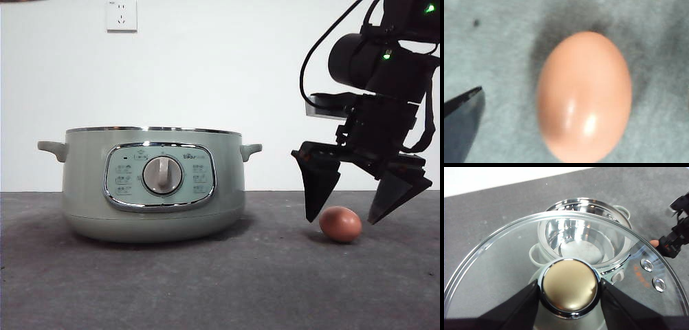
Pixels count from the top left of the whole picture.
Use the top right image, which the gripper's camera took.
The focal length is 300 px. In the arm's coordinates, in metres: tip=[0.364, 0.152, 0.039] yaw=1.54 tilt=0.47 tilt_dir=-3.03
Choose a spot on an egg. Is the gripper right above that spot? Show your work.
Egg: at (584, 98)
Going straight down, the gripper lands at: (592, 94)
Gap right in the image ≈ -0.002 m
Gap up in the image ≈ 0.000 m
Image right, in the arm's axes = (cos(yaw), sin(yaw)) = (cos(1.54), sin(1.54)) = (0.031, 1.000)
Image up, in the arm's axes = (-sin(yaw), cos(yaw)) = (-1.000, 0.031)
Move = gap right · image right + gap up · image up = -0.002 · (0.031, 1.000) + 0.000 · (-1.000, 0.031) = (0.000, -0.002) m
Goal = tip + move = (0.364, 0.152) + (0.000, -0.002) = (0.364, 0.150) m
Length of the move = √(0.000² + (-0.002)²) = 0.002 m
Lined up (within 0.02 m)? 0.002 < 0.02, so yes
